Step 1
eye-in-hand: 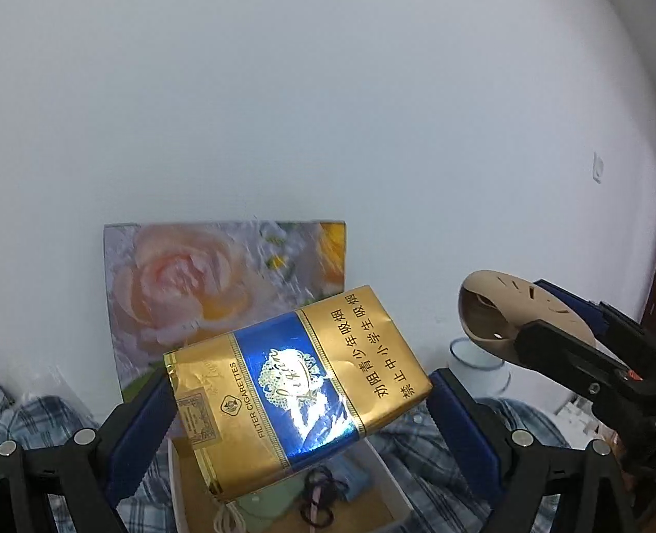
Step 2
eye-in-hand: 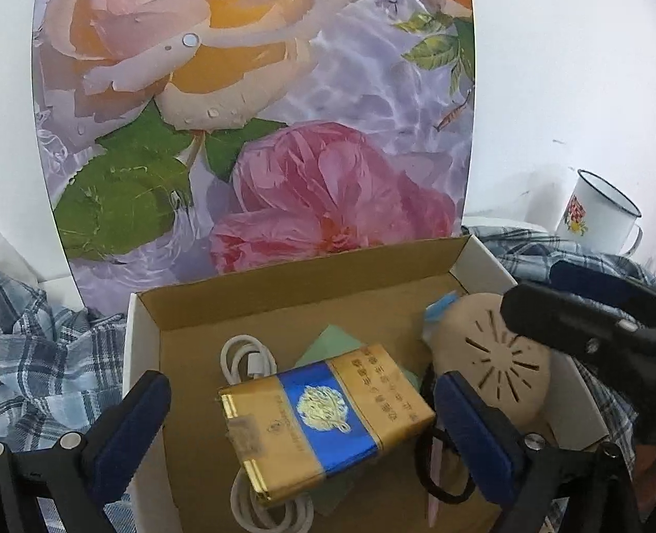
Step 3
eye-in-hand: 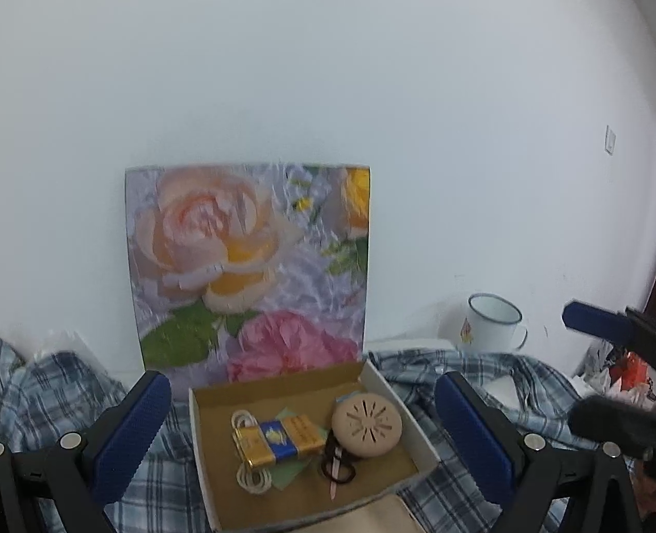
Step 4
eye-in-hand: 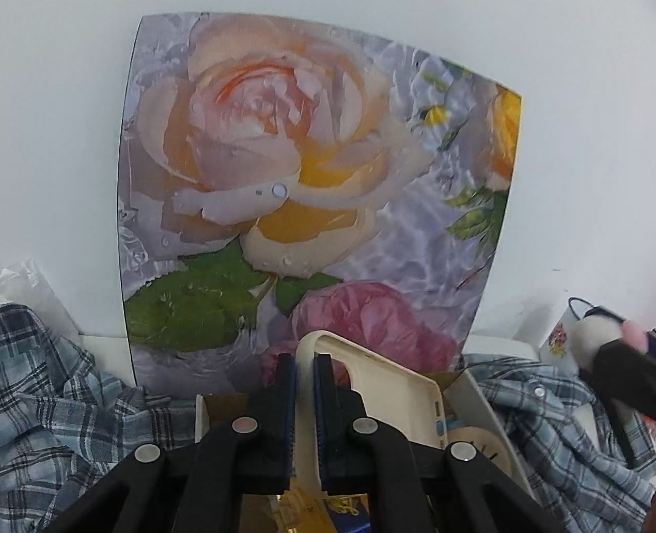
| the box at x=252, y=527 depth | 0.156 meters |
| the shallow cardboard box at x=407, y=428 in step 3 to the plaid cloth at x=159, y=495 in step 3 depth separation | 0.107 meters |
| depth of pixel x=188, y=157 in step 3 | 0.332 meters |
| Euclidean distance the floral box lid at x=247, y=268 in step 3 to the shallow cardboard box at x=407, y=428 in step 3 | 0.272 meters |
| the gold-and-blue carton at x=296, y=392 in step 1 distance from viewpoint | 0.099 meters |
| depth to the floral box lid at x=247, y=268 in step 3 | 0.364 meters |
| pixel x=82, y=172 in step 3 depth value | 0.283 meters |
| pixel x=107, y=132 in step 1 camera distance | 0.281 meters |
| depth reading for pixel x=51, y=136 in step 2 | 0.126 meters |
